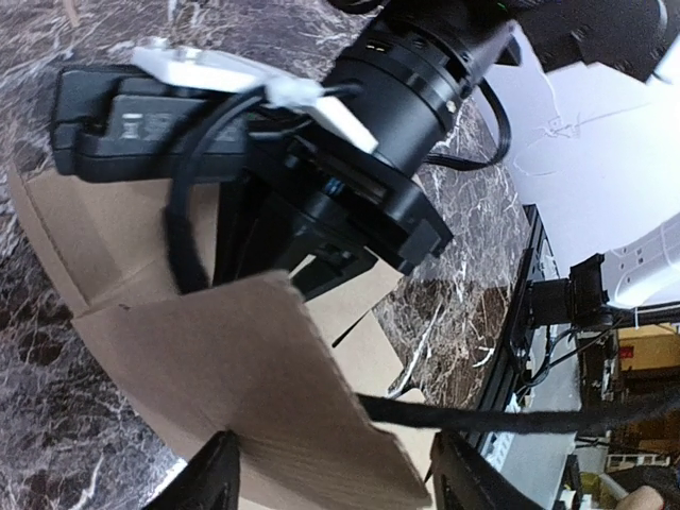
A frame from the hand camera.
Give me the fingertip distance to the cardboard at pixel (235, 356). (Unit: centimetres) Answer: 4.7 centimetres
